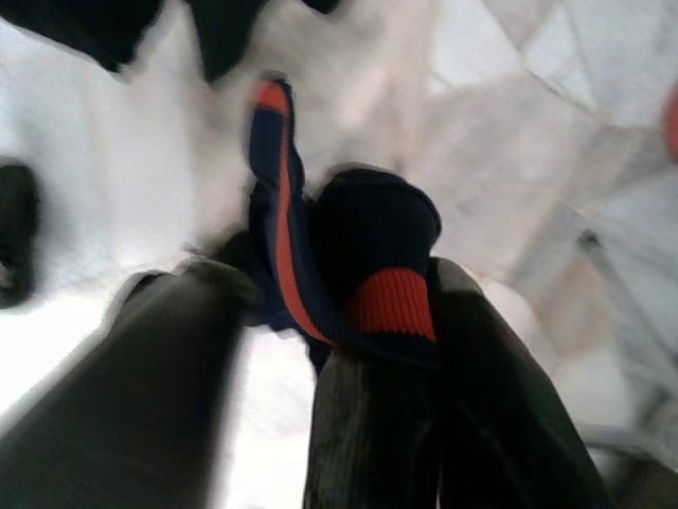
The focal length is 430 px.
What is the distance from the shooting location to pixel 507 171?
2.232ft

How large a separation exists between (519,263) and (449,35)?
1.231 feet

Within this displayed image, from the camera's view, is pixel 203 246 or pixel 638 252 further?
pixel 638 252

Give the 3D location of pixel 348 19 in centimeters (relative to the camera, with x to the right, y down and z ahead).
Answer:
(1.2, -31.9, 59.2)

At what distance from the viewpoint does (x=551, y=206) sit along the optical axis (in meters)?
0.712

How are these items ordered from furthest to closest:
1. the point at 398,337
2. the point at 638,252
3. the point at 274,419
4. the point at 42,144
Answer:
the point at 638,252
the point at 274,419
the point at 42,144
the point at 398,337

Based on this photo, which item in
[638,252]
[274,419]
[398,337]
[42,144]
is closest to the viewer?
[398,337]

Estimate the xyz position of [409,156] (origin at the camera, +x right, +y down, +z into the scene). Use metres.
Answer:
(0.105, -0.141, 0.644)

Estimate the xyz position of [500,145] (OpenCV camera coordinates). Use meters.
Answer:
(0.252, -0.164, 0.671)

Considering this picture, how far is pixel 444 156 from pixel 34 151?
0.559 metres

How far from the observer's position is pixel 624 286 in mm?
799

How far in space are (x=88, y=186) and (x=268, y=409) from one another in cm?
41.0

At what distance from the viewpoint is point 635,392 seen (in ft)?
2.782

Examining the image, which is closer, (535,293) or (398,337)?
(398,337)

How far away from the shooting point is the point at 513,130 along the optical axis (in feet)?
2.202

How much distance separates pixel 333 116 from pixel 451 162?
195 mm

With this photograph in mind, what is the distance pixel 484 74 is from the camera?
2.122 feet

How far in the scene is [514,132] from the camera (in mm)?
672

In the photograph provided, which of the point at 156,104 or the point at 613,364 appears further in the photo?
the point at 613,364

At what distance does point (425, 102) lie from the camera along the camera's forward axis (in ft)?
2.085

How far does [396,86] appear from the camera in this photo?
0.622 m

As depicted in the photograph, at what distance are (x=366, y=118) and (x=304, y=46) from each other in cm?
12.8

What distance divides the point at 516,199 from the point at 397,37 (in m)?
0.311
